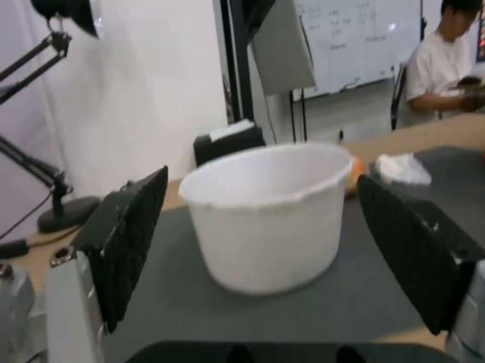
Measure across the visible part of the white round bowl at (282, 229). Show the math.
Real span ≈ 20.8 cm
Edges: (257, 149), (300, 285)
Apparent span = √((300 - 257)² + (285 - 149)²) = 143 px
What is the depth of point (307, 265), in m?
0.269
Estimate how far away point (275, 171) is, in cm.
42.4
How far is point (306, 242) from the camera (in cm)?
25.5
